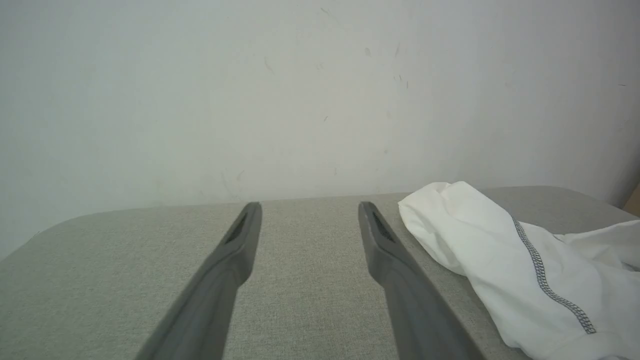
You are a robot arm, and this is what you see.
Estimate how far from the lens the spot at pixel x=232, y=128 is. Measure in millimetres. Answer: 521 millimetres
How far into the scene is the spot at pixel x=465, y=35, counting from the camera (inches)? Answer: 19.6 inches
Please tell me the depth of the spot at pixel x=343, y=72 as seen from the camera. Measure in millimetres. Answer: 500 millimetres
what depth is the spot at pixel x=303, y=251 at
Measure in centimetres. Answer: 30.6 centimetres
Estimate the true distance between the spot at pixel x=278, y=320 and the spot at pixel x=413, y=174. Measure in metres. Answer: 0.525 metres
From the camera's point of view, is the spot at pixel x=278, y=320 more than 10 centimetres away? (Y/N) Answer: Y
